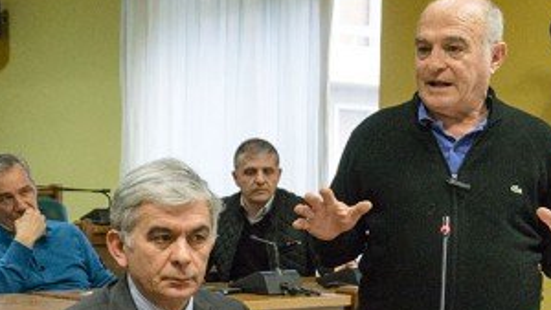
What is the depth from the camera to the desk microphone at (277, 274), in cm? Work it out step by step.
Opposite edges: (229, 284), (300, 284)
Actual size across the view ≈ 25.3 cm
Size in the image = 300 - 229 = 71 px
Focal length ≈ 1080 px
Distance from the camera = focal length × actual size / size in the image = 1080 × 25.3 / 71 = 384.8 cm
